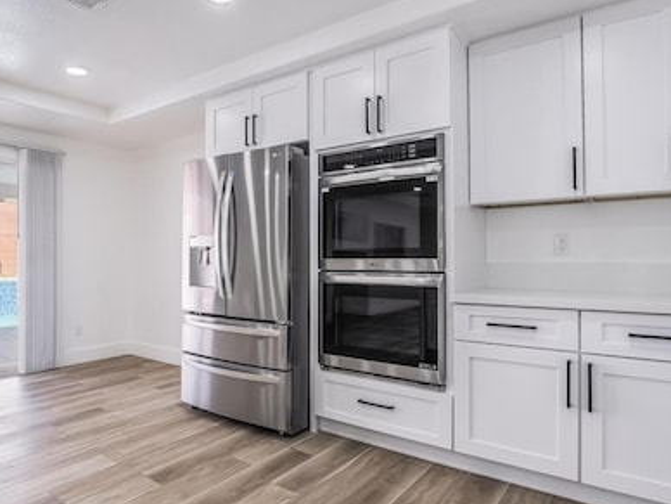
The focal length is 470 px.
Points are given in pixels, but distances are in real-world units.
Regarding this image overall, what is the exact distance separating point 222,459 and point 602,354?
6.49 ft

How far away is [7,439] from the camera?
8.72 feet

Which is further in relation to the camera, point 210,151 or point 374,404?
point 210,151

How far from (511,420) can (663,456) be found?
0.58 metres

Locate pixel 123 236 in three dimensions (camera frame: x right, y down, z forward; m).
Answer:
(-2.50, -0.18, 5.21)

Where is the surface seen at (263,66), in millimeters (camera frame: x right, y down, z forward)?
(-513, -1269, 3224)

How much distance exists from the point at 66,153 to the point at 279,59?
9.44 feet

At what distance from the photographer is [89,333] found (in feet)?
15.9

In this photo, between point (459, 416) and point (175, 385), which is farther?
point (175, 385)

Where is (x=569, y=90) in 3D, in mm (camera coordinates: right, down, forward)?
(1198, -852, 2796)

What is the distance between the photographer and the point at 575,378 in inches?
96.2

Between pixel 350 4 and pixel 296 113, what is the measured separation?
75 centimetres

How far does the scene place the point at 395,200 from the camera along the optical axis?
9.41ft

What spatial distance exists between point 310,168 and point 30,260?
10.1 ft

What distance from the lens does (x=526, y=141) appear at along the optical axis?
2895 mm

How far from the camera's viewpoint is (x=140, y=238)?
5.27m

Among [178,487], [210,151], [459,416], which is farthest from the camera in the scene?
[210,151]

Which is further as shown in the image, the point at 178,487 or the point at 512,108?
the point at 512,108

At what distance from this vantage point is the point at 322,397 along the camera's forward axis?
3.12 meters

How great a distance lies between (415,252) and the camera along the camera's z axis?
110 inches

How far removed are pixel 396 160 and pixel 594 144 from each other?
971 millimetres

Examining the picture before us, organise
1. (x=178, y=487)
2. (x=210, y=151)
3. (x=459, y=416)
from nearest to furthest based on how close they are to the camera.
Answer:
(x=178, y=487), (x=459, y=416), (x=210, y=151)

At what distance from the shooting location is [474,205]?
118 inches
